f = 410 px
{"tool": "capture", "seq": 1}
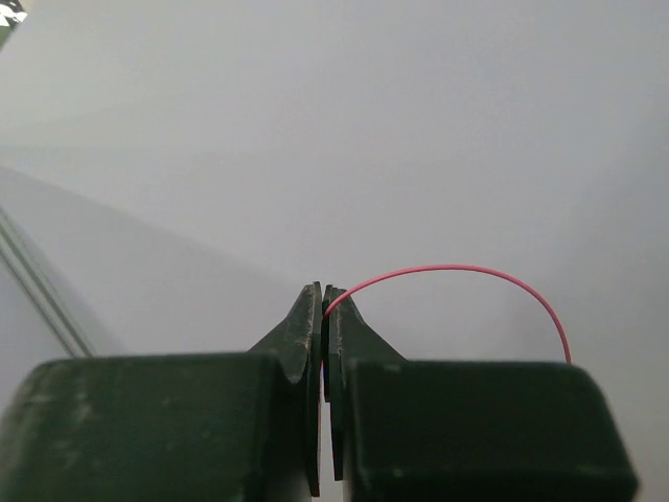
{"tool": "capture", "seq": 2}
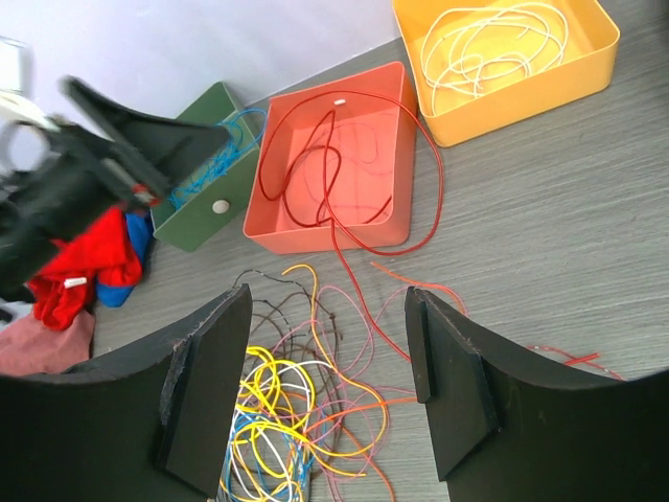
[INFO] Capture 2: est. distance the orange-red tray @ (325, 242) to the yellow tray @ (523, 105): 25 cm.
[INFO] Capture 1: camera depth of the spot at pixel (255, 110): 40 cm.
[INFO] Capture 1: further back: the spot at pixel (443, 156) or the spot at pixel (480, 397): The spot at pixel (443, 156).
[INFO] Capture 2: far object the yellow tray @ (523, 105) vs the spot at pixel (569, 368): The yellow tray @ (523, 105).
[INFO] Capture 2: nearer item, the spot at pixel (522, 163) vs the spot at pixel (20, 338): The spot at pixel (522, 163).
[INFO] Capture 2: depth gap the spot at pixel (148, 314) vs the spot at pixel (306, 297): 11 cm.
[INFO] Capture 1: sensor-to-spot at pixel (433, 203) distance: 35 cm.
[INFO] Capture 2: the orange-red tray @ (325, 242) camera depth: 46 cm.
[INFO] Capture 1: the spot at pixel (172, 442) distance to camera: 3 cm.
